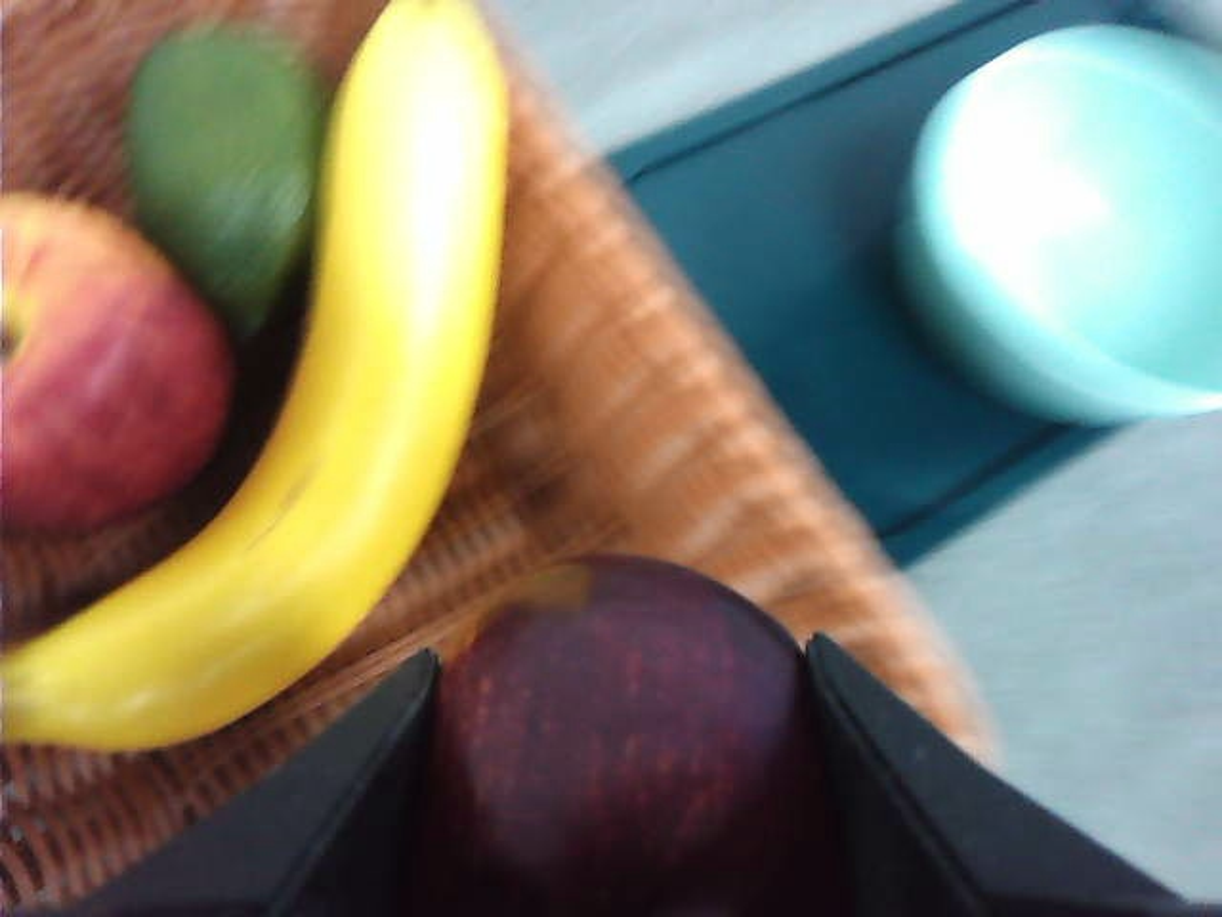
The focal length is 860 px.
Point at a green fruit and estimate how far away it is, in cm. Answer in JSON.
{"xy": [226, 165], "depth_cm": 21.0}
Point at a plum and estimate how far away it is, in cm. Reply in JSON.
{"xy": [619, 744], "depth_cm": 8.9}
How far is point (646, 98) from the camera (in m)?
0.306
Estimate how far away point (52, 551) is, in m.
0.214
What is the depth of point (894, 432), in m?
0.275
